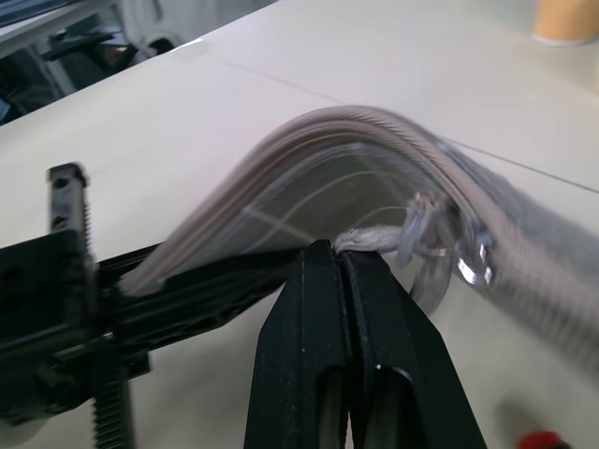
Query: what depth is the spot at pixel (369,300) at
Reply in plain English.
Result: In this image, the depth of the spot at pixel (369,300) is roughly 2.7 in.
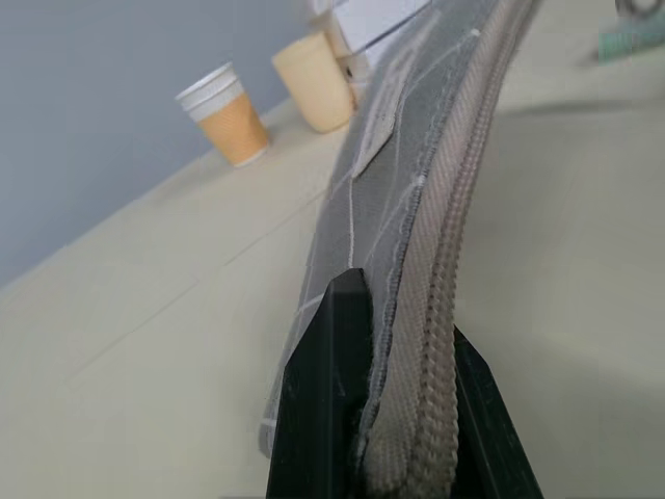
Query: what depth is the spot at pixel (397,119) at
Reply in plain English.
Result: In this image, the depth of the spot at pixel (397,119) is roughly 4.6 in.
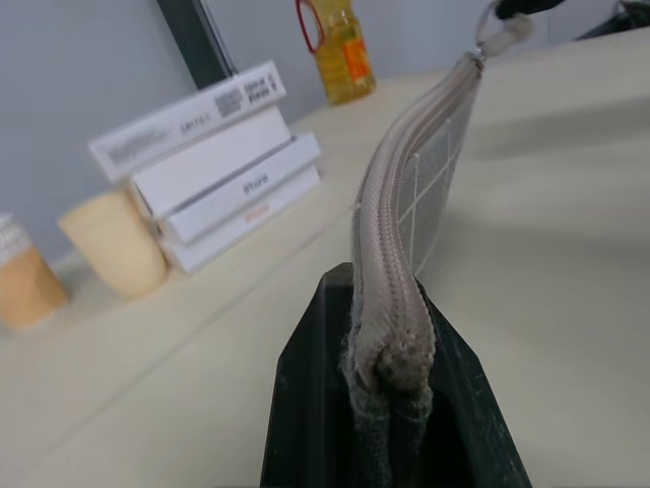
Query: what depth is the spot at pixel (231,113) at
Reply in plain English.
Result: In this image, the depth of the spot at pixel (231,113) is roughly 14.5 in.
